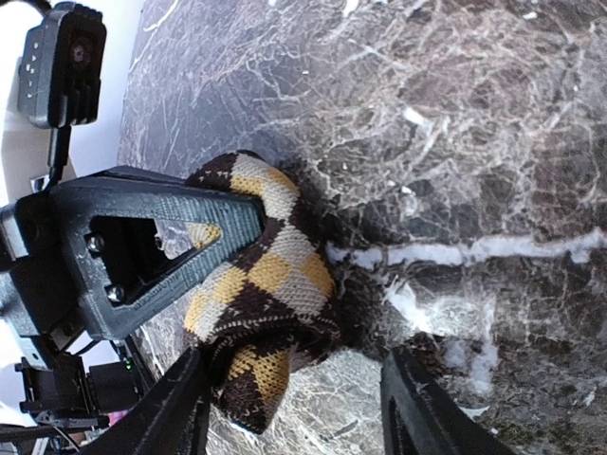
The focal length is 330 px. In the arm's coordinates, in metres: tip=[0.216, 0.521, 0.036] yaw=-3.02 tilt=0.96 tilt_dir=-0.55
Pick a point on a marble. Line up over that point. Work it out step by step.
Marble: pixel (437, 127)
Spot straight below the gripper: (295, 390)
Error right in the picture ≈ 0.040 m
Error up in the picture ≈ 0.078 m
Picture right, in the arm's axes = (cos(yaw), sin(yaw)) = (cos(-3.02), sin(-3.02)) = (-0.993, -0.121)
Picture up, in the arm's axes = (-sin(yaw), cos(yaw)) = (0.121, -0.993)
Move = error right × picture right + error up × picture up = 0.040 × (-0.993, -0.121) + 0.078 × (0.121, -0.993) = (-0.030, -0.082) m
New position = tip + move = (0.216, 0.521) + (-0.030, -0.082) = (0.186, 0.439) m
Length of the move = √((-0.030)² + (-0.082)²) = 0.087 m
Lined up before moving (within 0.02 m)? 0.087 ≥ 0.02, so no
